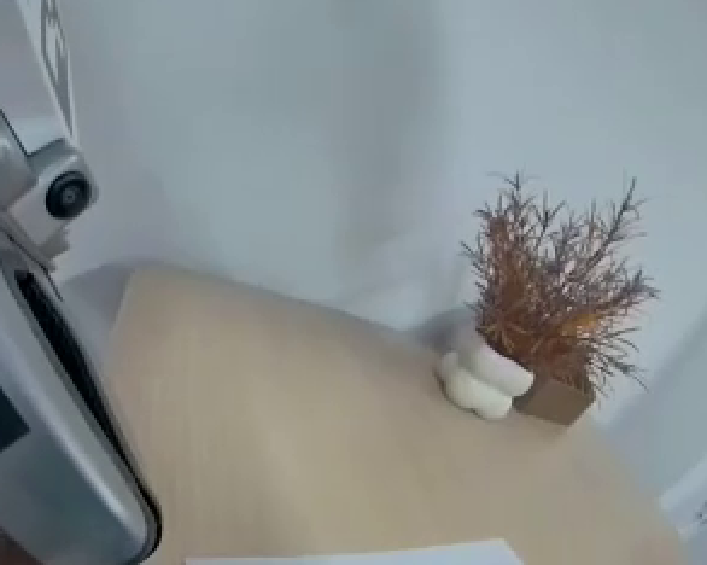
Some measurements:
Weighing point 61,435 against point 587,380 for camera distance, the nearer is point 61,435.
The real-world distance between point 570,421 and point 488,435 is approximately 12.6 inches.
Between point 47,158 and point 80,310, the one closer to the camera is point 47,158.
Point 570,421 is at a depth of 24.5 inches.
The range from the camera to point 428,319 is 24.5 inches.
